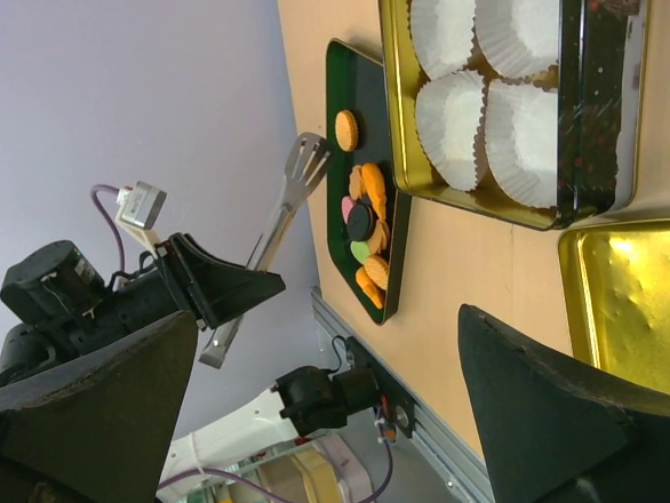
Euclidean distance the point at [419, 213] to the point at [15, 189] (centimeters)	61.1
the point at [15, 189] depth estimate (centimeters)	68.1
depth of the point at [237, 118] (centimeters)	77.0
depth at the point at [212, 414] (centimeters)	92.5
the point at [376, 80] compared to the point at [82, 162], nearer	point at [376, 80]
